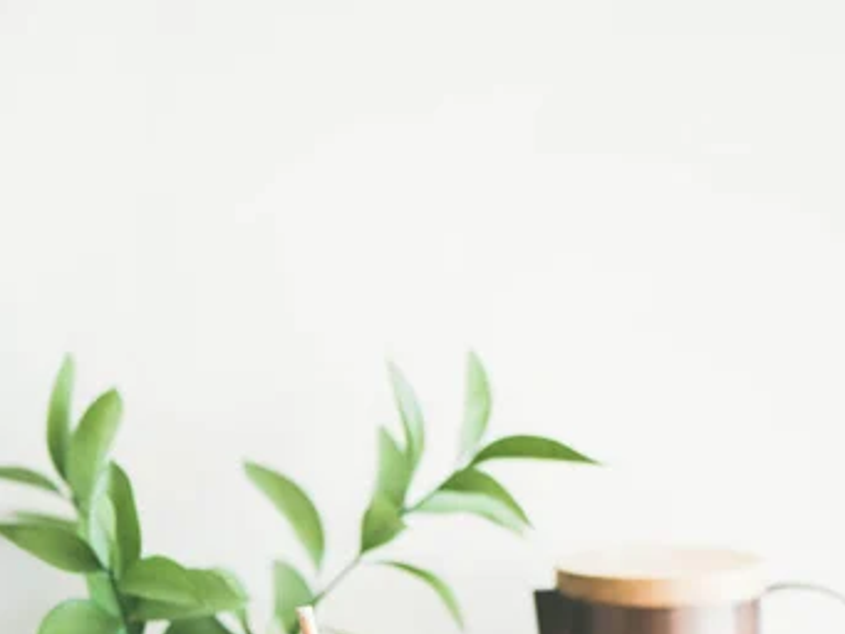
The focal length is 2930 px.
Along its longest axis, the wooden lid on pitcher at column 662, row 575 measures 0.1 m.
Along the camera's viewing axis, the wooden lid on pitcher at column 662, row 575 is 1.2 m out.
